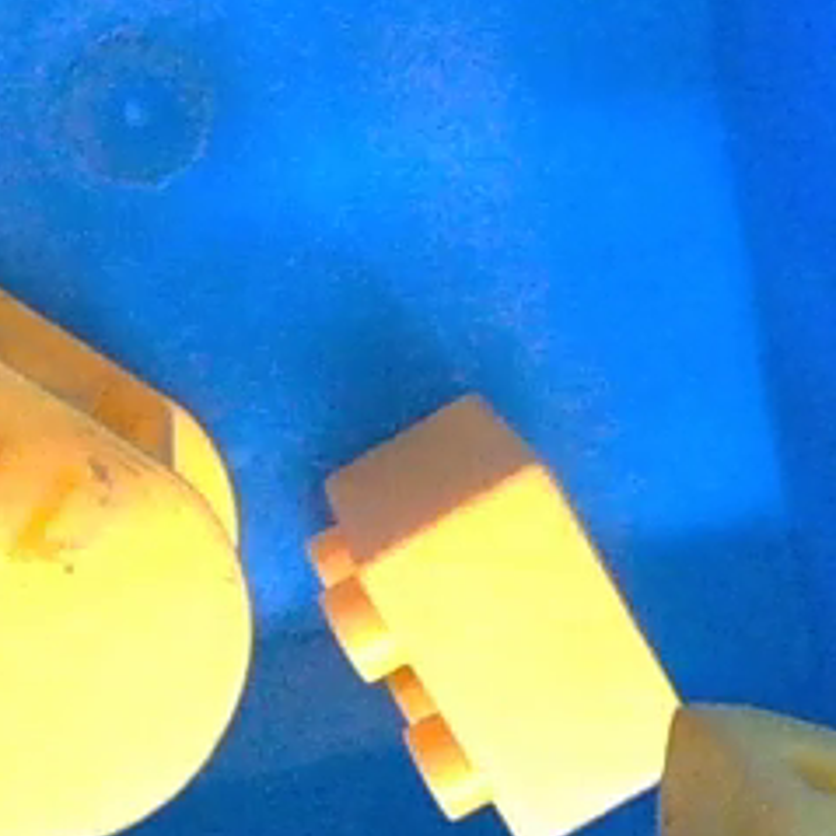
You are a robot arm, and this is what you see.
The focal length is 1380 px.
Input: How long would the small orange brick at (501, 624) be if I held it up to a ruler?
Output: about 1.7 inches
